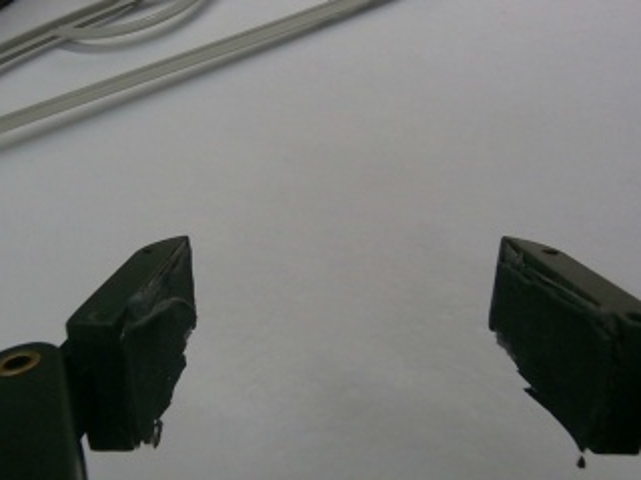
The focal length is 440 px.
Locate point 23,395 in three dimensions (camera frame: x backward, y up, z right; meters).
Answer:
(-0.055, -0.020, -0.039)

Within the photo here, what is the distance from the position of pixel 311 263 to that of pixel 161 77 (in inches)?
6.43

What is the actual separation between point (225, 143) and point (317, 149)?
0.05 metres

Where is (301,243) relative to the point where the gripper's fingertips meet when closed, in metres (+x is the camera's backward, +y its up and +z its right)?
(-0.085, 0.005, -0.014)

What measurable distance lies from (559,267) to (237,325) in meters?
0.13

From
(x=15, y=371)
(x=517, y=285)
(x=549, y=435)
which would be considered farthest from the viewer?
(x=549, y=435)

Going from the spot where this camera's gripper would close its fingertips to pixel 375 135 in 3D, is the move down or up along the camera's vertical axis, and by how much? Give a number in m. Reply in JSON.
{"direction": "up", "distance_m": 0.061}

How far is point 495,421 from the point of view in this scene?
0.511 feet

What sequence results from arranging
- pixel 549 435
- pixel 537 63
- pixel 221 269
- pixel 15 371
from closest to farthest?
pixel 15 371 < pixel 549 435 < pixel 221 269 < pixel 537 63

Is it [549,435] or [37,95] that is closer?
[549,435]

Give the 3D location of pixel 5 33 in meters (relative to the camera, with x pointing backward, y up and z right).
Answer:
(-0.302, 0.149, -0.227)

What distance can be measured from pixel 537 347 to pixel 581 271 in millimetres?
16

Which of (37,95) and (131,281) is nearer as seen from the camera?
(131,281)

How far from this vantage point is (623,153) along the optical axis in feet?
0.70

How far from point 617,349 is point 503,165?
0.534 feet

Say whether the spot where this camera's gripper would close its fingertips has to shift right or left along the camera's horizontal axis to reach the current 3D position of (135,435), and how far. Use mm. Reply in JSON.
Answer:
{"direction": "left", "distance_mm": 35}

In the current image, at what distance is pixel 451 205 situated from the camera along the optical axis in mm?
203

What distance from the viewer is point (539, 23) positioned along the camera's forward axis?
0.27 meters

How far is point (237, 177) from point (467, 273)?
119 millimetres

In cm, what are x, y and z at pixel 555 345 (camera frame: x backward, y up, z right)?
(-7.8, -1.9, 4.2)

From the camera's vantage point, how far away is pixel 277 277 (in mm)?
190

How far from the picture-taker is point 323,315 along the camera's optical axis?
18.0cm

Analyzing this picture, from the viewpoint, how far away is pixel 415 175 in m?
0.21

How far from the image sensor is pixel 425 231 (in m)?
0.20

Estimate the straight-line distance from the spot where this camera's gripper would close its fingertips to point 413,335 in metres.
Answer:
0.08

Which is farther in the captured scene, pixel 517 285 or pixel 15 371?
pixel 517 285

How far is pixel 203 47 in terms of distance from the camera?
27.6 cm
